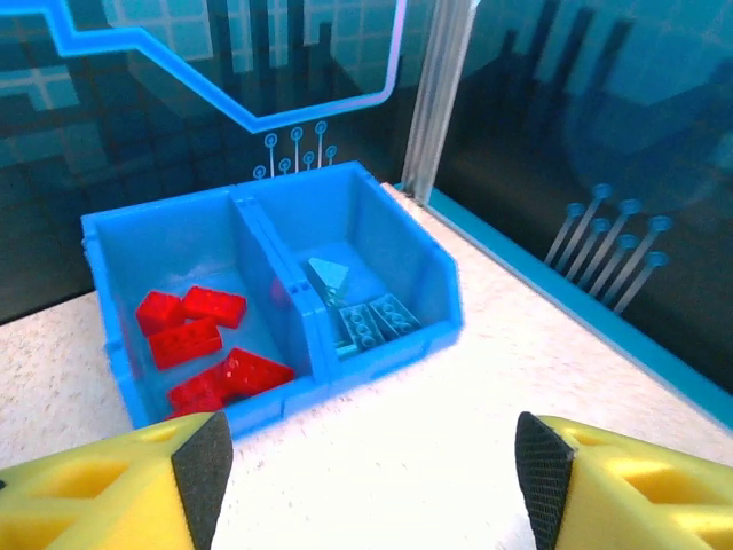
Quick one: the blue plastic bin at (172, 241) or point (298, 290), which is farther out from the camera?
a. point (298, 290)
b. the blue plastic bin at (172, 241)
b
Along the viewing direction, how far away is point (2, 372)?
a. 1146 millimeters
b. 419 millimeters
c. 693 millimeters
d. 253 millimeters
b
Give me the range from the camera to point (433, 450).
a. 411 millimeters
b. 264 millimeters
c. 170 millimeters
a
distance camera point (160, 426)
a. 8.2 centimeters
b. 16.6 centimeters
a
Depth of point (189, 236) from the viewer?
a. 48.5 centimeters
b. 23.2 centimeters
a
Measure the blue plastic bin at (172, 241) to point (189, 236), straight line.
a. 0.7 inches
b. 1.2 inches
a
